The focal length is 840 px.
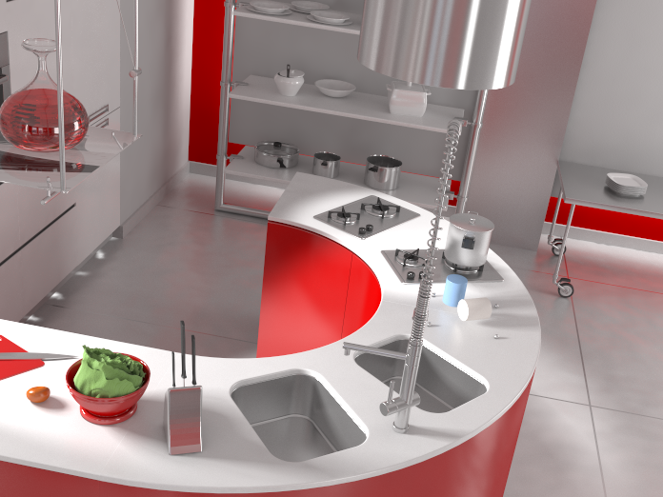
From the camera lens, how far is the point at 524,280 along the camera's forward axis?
550 cm

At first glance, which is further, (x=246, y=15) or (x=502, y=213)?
(x=502, y=213)

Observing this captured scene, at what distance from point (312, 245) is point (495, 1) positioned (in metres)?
1.34

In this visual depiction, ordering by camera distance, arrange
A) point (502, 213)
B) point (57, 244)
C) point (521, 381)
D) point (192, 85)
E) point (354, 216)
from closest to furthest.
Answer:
point (521, 381), point (354, 216), point (57, 244), point (502, 213), point (192, 85)

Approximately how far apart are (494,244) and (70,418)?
4.08m

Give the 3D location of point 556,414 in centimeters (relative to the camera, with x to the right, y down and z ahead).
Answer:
(112, 83, 417)

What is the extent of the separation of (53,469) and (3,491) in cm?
18

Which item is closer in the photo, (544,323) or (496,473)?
(496,473)

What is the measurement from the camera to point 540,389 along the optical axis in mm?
4357

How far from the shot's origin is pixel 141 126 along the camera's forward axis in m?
5.44

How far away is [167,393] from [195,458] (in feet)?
0.63

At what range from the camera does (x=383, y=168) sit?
547 cm

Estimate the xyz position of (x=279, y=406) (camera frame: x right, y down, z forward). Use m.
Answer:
(-0.17, 0.52, 2.76)

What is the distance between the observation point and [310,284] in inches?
152

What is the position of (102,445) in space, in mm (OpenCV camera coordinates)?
(-619, 533, 2307)

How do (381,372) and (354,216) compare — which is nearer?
(381,372)

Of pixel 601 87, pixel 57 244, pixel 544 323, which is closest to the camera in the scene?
pixel 57 244

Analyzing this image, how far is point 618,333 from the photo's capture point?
4.99 meters

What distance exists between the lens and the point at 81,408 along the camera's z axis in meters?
2.41

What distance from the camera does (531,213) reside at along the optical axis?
5.83m

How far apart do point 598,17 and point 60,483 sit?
441cm

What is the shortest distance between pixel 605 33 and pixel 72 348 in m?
4.04

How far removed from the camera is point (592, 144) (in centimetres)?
563
